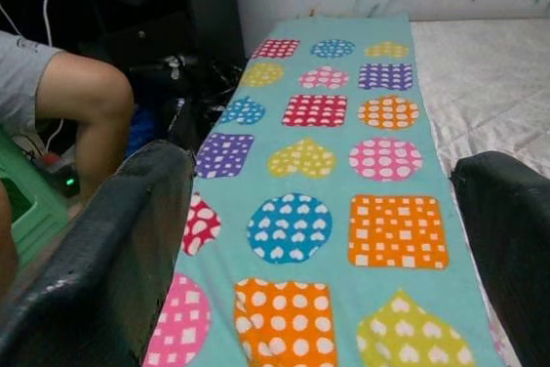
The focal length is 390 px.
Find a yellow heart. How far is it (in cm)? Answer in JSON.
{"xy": [307, 158], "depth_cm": 73.0}
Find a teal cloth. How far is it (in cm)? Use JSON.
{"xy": [448, 293], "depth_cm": 48.6}
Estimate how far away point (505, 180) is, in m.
0.080
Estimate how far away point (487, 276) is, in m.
0.088
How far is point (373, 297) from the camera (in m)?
0.490
